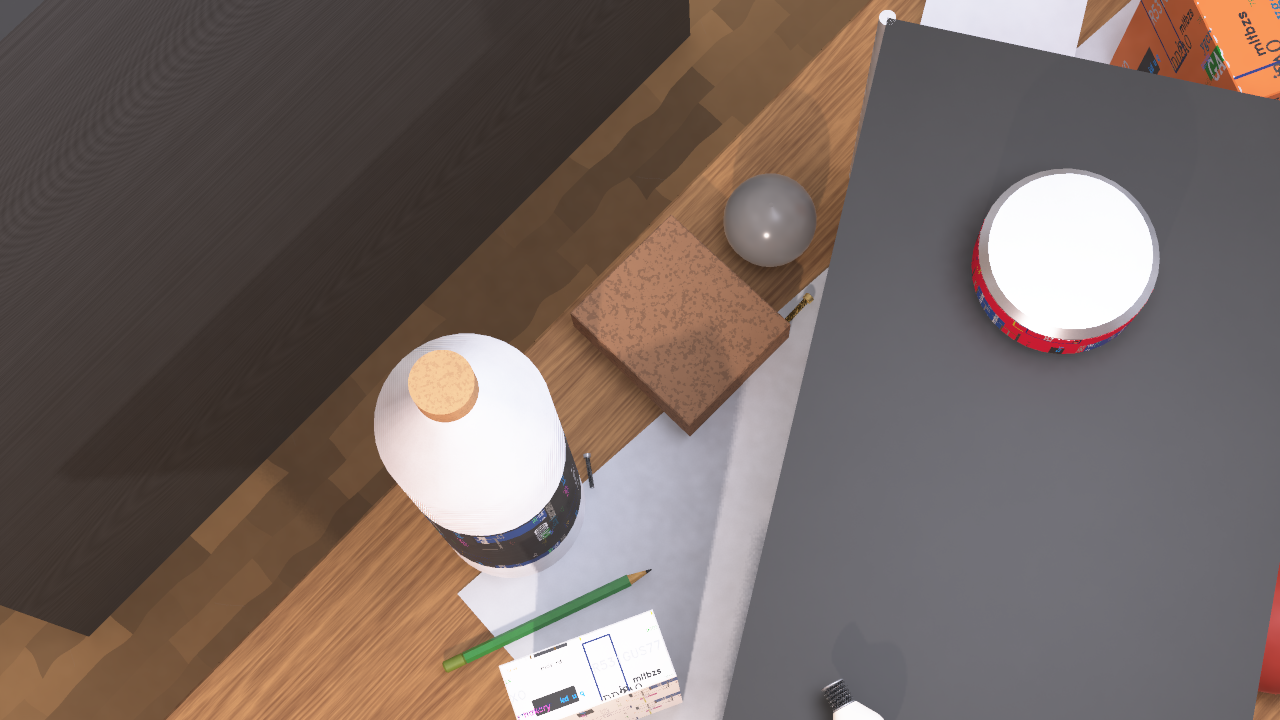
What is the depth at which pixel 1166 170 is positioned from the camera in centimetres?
95.9

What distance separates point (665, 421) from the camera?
1.178 metres

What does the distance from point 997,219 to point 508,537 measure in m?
0.306

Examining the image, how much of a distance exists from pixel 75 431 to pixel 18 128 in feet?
1.384

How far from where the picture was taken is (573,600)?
3.766ft

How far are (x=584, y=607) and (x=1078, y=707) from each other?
13.59 inches

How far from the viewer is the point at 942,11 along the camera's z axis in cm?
123.5

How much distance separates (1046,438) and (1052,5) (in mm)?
409

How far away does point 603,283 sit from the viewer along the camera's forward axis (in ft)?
3.832

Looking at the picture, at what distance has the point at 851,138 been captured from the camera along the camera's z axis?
122.1 centimetres

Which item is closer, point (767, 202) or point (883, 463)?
point (883, 463)

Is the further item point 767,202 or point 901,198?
point 767,202

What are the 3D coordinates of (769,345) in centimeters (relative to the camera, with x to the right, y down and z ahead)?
(7.7, -0.9, 115.5)

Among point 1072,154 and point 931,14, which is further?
point 931,14

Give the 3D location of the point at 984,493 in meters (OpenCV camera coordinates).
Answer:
(0.164, 0.063, 0.922)

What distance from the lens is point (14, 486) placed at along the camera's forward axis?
1497 millimetres

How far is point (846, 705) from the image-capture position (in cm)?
88.1
